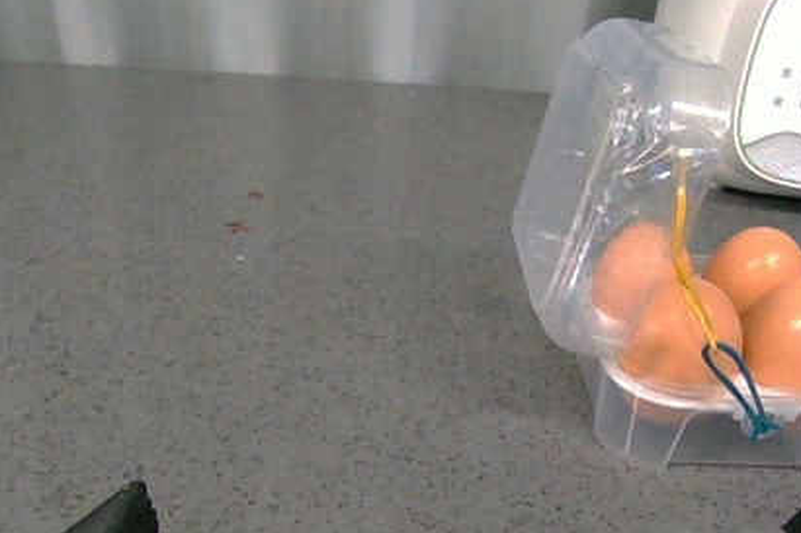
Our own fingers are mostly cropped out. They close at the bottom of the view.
forward TCP travel left to the box at (x=794, y=424) ... 138 millimeters.
the box at (x=794, y=424) left/right of gripper ... Right.
